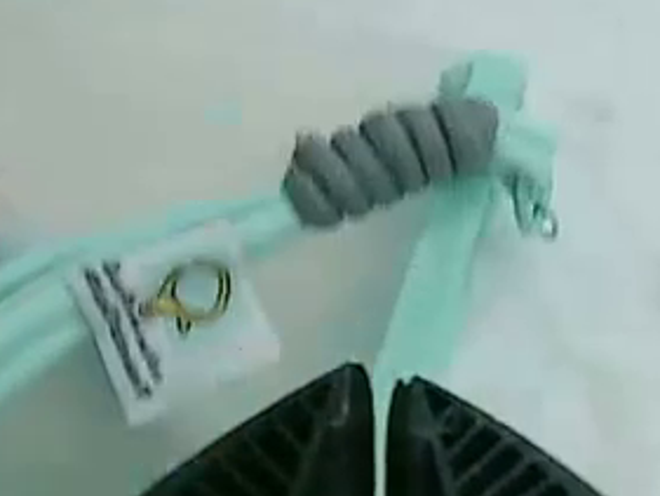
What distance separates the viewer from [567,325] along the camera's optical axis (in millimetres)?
216

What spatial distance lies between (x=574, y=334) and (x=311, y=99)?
8.4 cm

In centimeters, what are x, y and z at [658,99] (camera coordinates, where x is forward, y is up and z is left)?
(23.8, 3.4, -7.5)

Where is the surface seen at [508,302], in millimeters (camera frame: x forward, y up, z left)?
(220, -11, -37)

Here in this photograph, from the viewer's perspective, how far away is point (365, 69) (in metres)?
0.254

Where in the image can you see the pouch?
[435,264]

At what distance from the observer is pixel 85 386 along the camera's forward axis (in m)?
0.217

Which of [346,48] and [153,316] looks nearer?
[153,316]

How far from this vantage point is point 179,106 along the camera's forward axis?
0.255 metres

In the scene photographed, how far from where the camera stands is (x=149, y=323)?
18.4cm

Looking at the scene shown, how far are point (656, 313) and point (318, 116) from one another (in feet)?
0.293

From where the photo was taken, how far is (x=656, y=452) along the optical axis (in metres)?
0.200

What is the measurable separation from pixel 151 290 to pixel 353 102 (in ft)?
0.276

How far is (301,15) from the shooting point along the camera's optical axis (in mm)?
265

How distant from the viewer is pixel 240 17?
0.267 meters

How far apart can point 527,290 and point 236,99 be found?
0.275 feet
